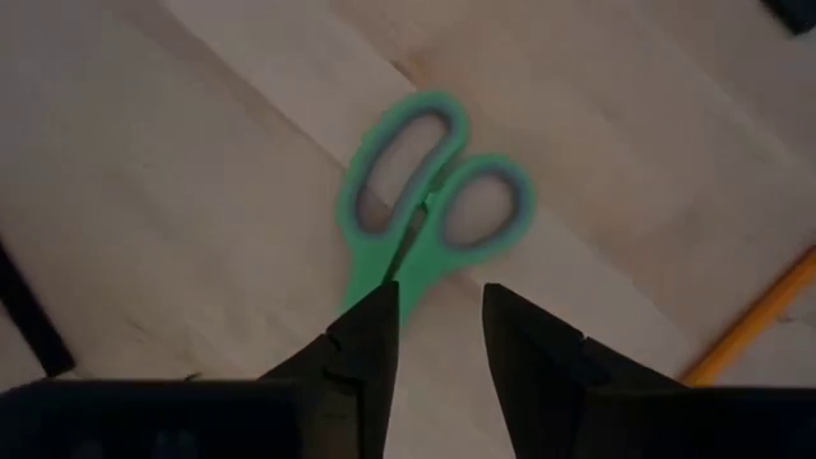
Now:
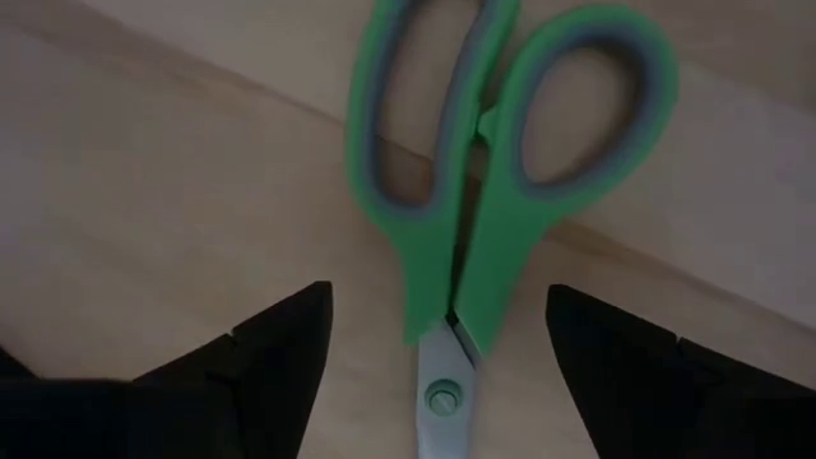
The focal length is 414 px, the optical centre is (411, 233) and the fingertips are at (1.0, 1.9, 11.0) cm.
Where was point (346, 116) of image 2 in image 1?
[347, 166]
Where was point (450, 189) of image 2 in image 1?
[398, 231]
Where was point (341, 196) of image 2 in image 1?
[326, 213]
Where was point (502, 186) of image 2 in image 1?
[429, 239]
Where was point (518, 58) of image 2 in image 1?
[457, 169]
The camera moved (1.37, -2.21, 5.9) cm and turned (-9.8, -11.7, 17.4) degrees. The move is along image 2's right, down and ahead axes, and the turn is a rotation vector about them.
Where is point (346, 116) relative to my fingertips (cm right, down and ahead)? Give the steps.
Match in image 1: (347, 166)
Lens distortion: small
With the camera's turn undone = (347, 166) rotated by (9.8, 11.7, -17.4) degrees = (402, 103)
Parallax in x = 402 - 346 = 56 px
Pixels from centre = 402 - 411 = -9 px
Depth = (focal length · move right - pixels from centre · move ahead) / parallax = (414 · 1.37 - (-9) · 5.9) / 56 = (567.18 - (-53.1)) / 56 = 620.28 / 56 = 11.1 cm
Right of the camera = (x - centre x) · depth / focal length = (346 - 411) · 11.1 / 414 = -1.7 cm
Down from the camera = (y - centre y) · depth / focal length = (116 - 233) · 11.1 / 414 = -3.1 cm
From the fingertips = (right, down, depth) - fingertips = (-1.7, -3.1, 11.1) - (1.0, 1.9, 11.0) = (-2.7, -5.0, 0.1) cm
Would the fingertips close on that exact spot? no
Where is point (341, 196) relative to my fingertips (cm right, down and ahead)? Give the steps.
Match in image 1: (326, 213)
Lens distortion: small
With the camera's turn undone = (326, 213) rotated by (9.8, 11.7, -17.4) degrees = (397, 157)
Parallax in x = 397 - 341 = 56 px
Pixels from centre = 397 - 411 = -14 px
Depth = (focal length · move right - pixels from centre · move ahead) / parallax = (414 · 1.37 - (-14) · 5.9) / 56 = (567.18 - (-82.6)) / 56 = 649.78 / 56 = 11.6 cm
Right of the camera = (x - centre x) · depth / focal length = (341 - 411) · 11.6 / 414 = -2.0 cm
Down from the camera = (y - centre y) · depth / focal length = (196 - 233) · 11.6 / 414 = -1.0 cm
From the fingertips = (right, down, depth) - fingertips = (-2.0, -1.0, 11.6) - (1.0, 1.9, 11.0) = (-3.0, -2.9, 0.6) cm
Would the fingertips close on that exact spot? no
